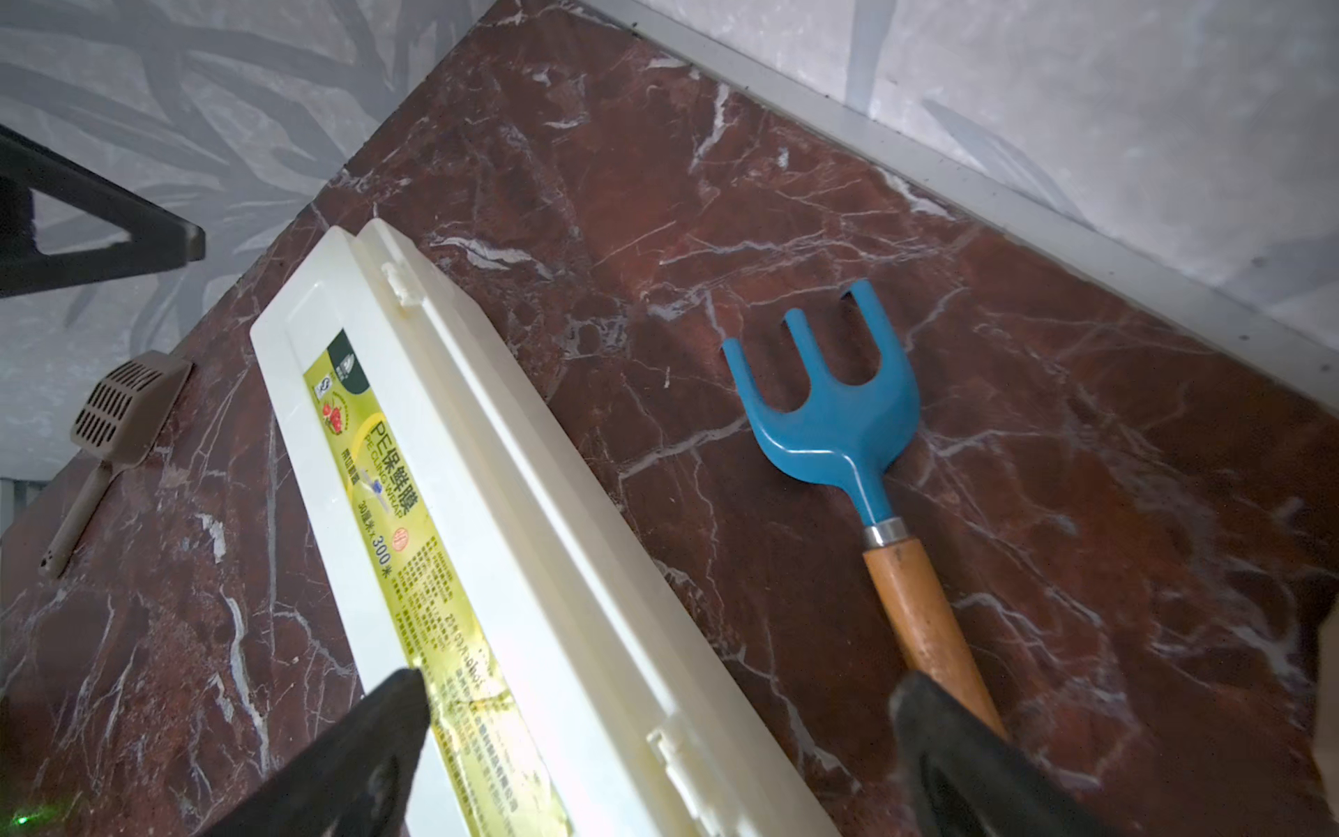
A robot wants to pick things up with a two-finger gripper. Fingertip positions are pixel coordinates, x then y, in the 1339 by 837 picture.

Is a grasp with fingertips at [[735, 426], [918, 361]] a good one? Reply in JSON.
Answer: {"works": true}

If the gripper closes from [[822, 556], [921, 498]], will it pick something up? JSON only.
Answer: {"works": true}

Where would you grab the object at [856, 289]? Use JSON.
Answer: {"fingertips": [[750, 462], [937, 402]]}

